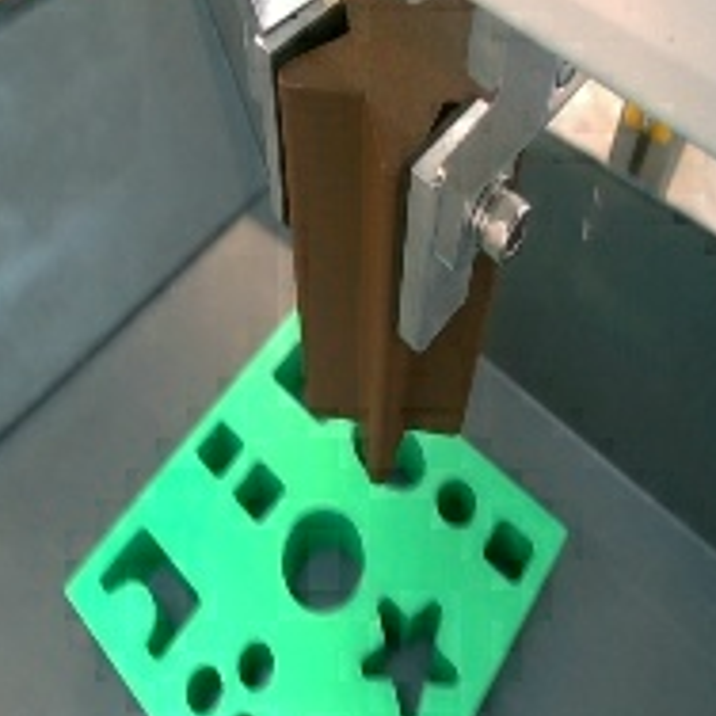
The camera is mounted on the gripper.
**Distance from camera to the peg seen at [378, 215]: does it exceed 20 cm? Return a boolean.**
false

